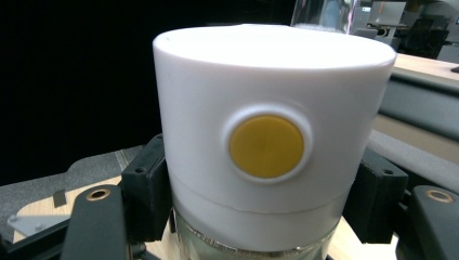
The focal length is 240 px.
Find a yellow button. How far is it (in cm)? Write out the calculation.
Location: (266, 143)
Opposite edges: (230, 146), (303, 146)
Size in the image = 303 - 230 = 73 px
True size ≈ 1.6 cm
Depth = focal length · true size / size in the image = 240 · 1.6 / 73 = 5.3 cm
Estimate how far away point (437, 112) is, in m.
1.236
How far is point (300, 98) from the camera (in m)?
0.046
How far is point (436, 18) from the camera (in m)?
3.988
